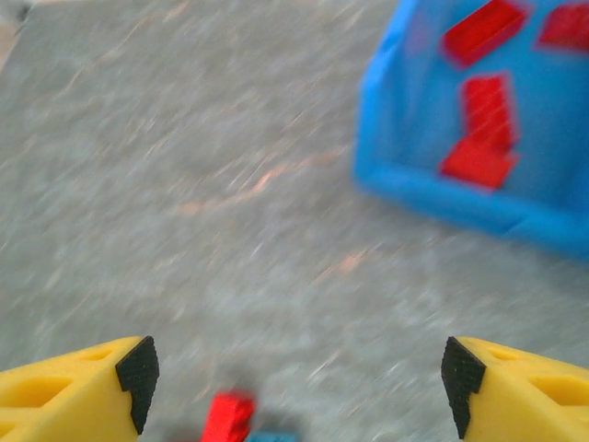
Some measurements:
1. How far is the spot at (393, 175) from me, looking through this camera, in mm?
I'd estimate 248 mm.
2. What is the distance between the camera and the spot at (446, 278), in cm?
That's 27.0 cm.
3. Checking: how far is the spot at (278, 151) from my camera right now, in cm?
34.6 cm, roughly.
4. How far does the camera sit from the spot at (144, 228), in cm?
Roughly 35.8 cm from the viewpoint.
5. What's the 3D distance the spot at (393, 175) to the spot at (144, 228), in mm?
About 248 mm apart.
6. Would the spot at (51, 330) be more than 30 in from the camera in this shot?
No
